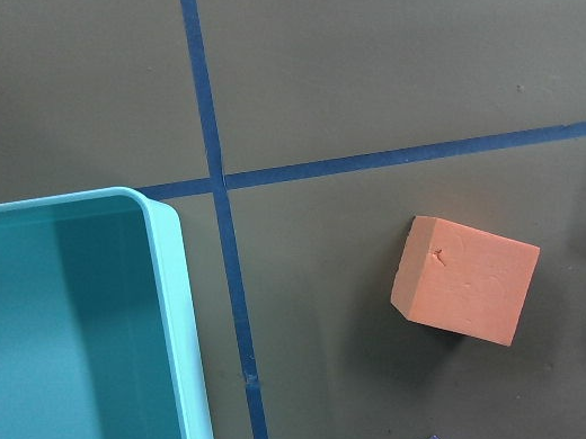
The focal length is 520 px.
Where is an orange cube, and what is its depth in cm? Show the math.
Position in the image: (462, 279)
Endpoints: (401, 262), (524, 298)
Span in the image = √((524 - 401)² + (298 - 262)²) = 128 px
Actual span ≈ 7.7 cm
Distance = focal length · actual span / span in the image = 520 · 7.7 / 128 = 31.3 cm
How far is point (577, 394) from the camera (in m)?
0.370
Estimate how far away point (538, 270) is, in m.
0.360
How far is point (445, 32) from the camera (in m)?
0.343
